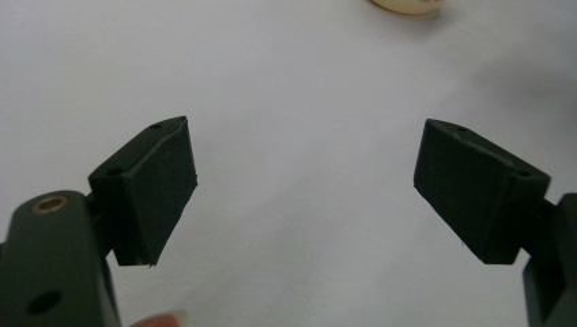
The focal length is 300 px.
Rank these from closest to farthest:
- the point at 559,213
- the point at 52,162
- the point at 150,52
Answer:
the point at 559,213, the point at 52,162, the point at 150,52

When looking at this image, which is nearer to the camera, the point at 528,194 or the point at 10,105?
the point at 528,194

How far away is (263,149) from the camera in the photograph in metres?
0.197

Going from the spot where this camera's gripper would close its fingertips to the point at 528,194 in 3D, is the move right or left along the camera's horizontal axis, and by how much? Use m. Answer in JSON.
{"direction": "right", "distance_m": 0.053}

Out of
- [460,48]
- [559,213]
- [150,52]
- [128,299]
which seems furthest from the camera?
[460,48]

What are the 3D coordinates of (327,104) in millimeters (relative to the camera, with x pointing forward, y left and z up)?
(228, -30, 46)

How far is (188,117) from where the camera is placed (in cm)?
20.3

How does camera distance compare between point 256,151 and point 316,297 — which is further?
point 256,151

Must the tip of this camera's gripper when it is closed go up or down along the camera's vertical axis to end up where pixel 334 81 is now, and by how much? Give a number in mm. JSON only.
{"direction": "up", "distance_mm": 64}

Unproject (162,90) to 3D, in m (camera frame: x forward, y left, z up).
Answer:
(0.214, 0.092, 0.053)

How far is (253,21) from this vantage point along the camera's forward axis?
0.278m

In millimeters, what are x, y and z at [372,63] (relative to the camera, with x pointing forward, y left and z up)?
(264, -75, 90)

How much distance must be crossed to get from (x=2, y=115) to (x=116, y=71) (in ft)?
0.238

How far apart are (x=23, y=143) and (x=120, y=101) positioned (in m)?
0.059

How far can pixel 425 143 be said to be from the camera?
9.9 centimetres

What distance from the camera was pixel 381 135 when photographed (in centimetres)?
21.8

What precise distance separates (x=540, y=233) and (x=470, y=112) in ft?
0.679

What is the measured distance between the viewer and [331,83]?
24.2cm

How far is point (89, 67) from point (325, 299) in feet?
0.748

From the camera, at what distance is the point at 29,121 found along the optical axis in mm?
184

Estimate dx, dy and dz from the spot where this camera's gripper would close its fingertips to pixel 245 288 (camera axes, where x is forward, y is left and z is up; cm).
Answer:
(4.0, 2.6, -6.7)

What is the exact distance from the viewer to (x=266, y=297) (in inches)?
5.77

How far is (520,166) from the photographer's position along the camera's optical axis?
71 mm

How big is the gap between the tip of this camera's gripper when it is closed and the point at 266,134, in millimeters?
100

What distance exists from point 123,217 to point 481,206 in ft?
0.298
